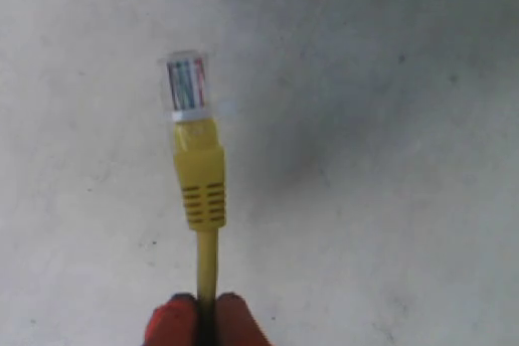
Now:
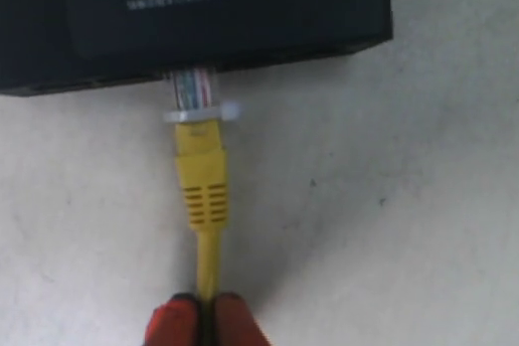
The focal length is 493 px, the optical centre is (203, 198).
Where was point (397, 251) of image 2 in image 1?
[463, 119]
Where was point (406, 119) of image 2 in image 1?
[476, 16]
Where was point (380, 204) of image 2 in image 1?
[452, 80]
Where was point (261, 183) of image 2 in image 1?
[363, 54]
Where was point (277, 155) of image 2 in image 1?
[377, 33]
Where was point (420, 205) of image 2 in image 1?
[483, 84]
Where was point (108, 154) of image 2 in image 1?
[251, 18]
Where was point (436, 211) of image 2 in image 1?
[494, 90]
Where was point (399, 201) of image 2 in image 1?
[467, 79]
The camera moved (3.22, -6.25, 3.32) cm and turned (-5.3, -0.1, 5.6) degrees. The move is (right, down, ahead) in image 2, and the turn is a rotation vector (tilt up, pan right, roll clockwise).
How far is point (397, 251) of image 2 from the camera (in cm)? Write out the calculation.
In image 1: (463, 119)
Lens distortion: small
Without the rotation = (463, 119) rotated by (5.3, 0.1, -5.6) degrees = (458, 45)
Disparity in y = 45 − 251 = -206 px
Pixels from centre = 45 − 198 = -153 px
Depth = (focal length × move down − pixels from centre × move ahead) / disparity = (493 × (-6.25) − (-153) × 3.32) / (-206) = (-3081.25 − (-507.96)) / (-206) = -2573.29 / (-206) = 12.5 cm
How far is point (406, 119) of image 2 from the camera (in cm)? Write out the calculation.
In image 1: (476, 16)
Lens distortion: small
Without the rotation = (476, 16) rotated by (5.3, 0.1, -5.6) degrees = (467, -65)
Disparity in y = -65 − 119 = -184 px
Pixels from centre = -65 − 198 = -263 px
Depth = (focal length × move down − pixels from centre × move ahead) / disparity = (493 × (-6.25) − (-263) × 3.32) / (-184) = (-3081.25 − (-873.16)) / (-184) = -2208.09 / (-184) = 12.0 cm
